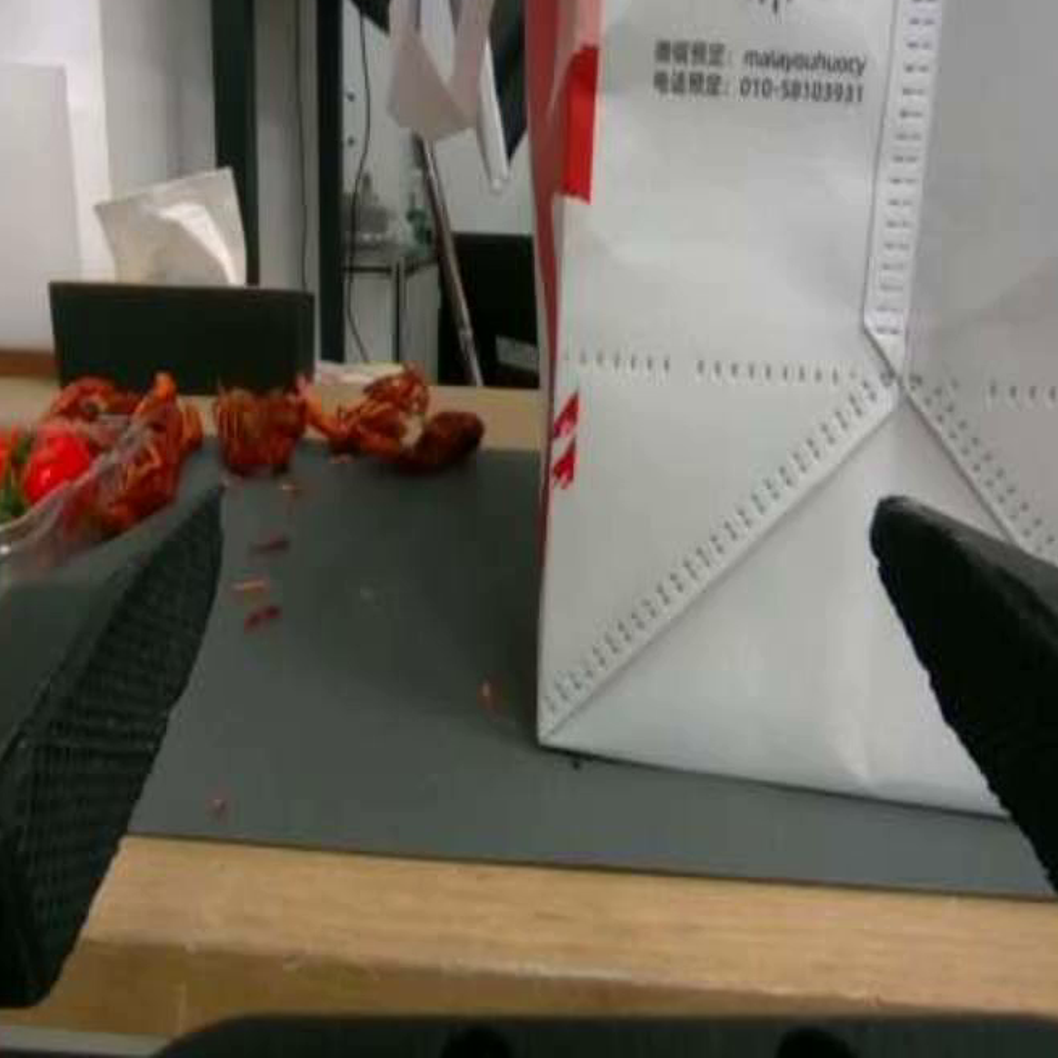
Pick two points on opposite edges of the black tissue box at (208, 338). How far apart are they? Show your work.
Physical span ~ 24.5 cm
Opposite edges: (54, 334), (312, 342)
Span in the image = sqrt((312 - 54)**2 + (342 - 334)**2) = 258 px
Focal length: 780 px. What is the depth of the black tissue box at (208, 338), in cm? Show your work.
Distance = focal length * physical span / span in the image = 780 * 24.5 / 258 = 74.1 cm
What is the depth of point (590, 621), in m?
0.247
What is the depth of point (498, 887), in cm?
21.2
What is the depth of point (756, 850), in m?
0.225
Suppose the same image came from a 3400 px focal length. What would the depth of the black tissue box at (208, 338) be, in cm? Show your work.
Distance = focal length * physical span / span in the image = 3400 * 24.5 / 258 = 322.9 cm
